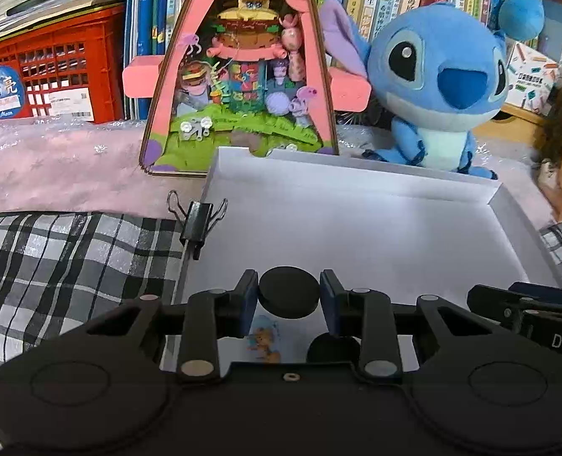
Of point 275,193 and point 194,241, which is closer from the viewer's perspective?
point 194,241

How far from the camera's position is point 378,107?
1.142 feet

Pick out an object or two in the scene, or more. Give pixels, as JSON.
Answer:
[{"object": "round black disc", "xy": [288, 293]}]

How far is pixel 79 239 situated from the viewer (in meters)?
0.194

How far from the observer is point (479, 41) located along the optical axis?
0.620 ft

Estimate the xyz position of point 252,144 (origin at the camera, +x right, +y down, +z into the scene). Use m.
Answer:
(-0.024, -0.071, 0.259)

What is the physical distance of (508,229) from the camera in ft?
0.859

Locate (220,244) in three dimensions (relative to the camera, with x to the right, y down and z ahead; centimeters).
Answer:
(-4.2, 1.2, 21.4)

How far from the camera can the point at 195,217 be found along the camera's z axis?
0.189 meters

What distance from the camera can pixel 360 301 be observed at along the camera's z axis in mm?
98

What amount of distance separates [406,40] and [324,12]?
84 mm

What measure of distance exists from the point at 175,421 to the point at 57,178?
28.1 centimetres

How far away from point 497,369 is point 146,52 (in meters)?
0.370

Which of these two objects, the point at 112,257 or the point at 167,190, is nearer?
the point at 112,257

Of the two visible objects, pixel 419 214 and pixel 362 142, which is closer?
pixel 419 214

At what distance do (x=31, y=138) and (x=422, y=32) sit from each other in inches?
16.31

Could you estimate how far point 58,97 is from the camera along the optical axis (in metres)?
0.277

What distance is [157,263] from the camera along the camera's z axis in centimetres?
19.9
